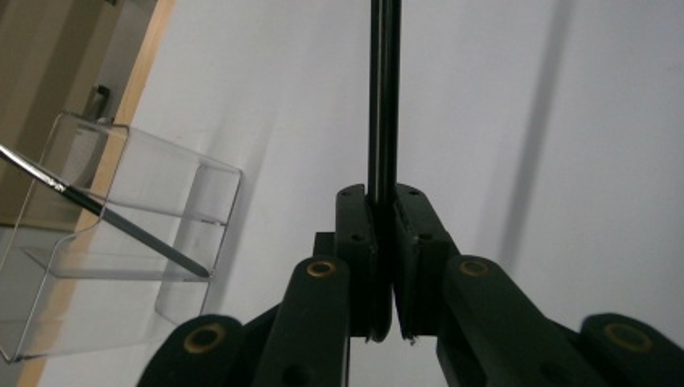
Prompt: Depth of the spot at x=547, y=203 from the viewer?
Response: 15.3 cm

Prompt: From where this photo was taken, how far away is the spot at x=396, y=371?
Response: 17.0 cm

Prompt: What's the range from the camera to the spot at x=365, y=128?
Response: 21.4 cm

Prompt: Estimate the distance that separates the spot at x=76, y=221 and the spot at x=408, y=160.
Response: 21.2 cm

